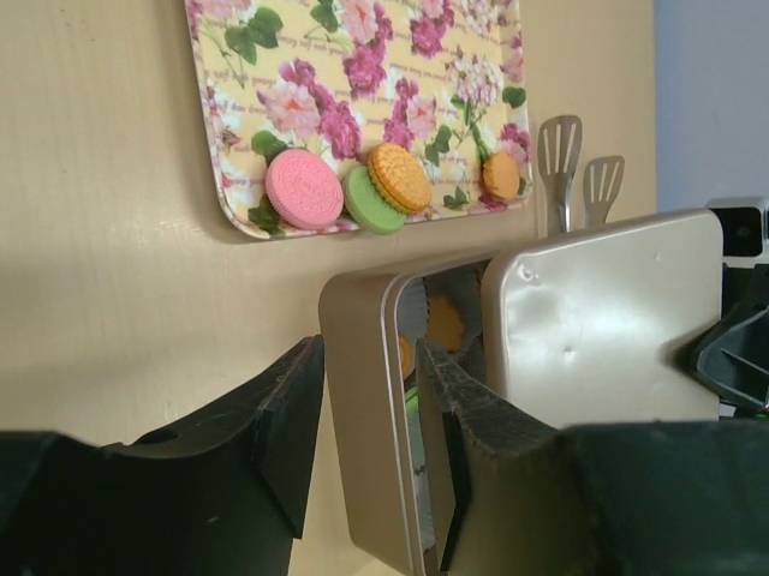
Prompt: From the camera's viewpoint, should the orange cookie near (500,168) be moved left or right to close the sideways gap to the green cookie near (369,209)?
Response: left

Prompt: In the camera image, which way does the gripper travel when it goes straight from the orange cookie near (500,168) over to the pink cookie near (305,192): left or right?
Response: left

